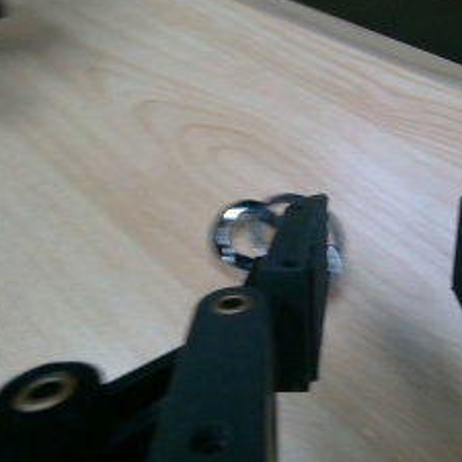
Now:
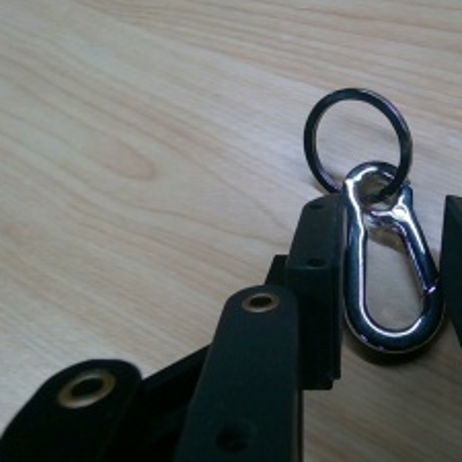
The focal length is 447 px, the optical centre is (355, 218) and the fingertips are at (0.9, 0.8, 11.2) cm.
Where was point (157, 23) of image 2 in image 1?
[419, 138]
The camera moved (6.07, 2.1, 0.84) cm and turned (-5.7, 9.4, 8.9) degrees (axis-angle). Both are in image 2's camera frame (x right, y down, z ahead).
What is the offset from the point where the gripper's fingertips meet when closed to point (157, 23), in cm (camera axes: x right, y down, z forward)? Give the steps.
Match in image 1: (419, 138)
Lens distortion: small
Without the rotation = (419, 138) rotated by (5.7, -9.4, -8.9) degrees = (329, 89)
Parallax in x = 329 - 157 = 172 px
Pixels from centre = 329 - 355 = -26 px
Depth = (focal length * move right - pixels from centre * move ahead) / parallax = (447 * 6.07 - (-26) * 0.84) / 172 = (2713.29 - (-21.84)) / 172 = 2735.13 / 172 = 15.9 cm
Right of the camera = (x - centre x) * depth / focal length = (157 - 355) * 15.9 / 447 = -7.0 cm
Down from the camera = (y - centre y) * depth / focal length = (23 - 218) * 15.9 / 447 = -6.9 cm
Offset = (right, down, depth) - fingertips = (-7.0, -6.9, 15.9) - (0.9, 0.8, 11.2) = (-7.9, -7.7, 4.7) cm
Between the fingers? no
